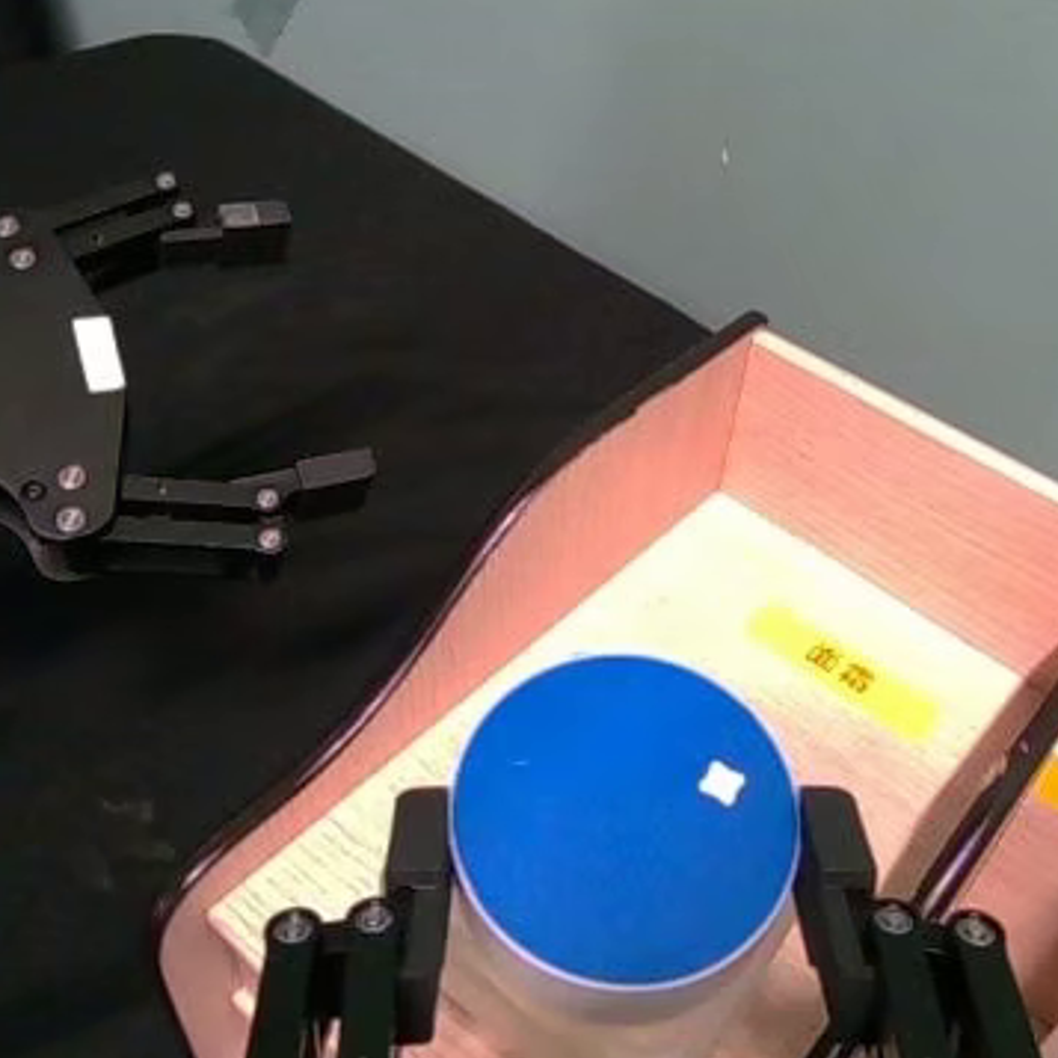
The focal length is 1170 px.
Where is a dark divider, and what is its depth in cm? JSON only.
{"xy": [1023, 745], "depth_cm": 21.2}
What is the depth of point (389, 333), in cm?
51.6
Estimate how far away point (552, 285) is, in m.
0.56
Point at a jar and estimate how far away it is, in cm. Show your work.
Pixel: (620, 854)
Endpoints: (453, 860), (794, 866)
Size in the image = sqrt((794 - 453)^2 + (866 - 860)^2) = 341 px
Real size: about 4.6 cm
Distance from the camera = focal length * real size / size in the image = 1170 * 4.6 / 341 = 15.8 cm
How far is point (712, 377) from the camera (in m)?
0.29
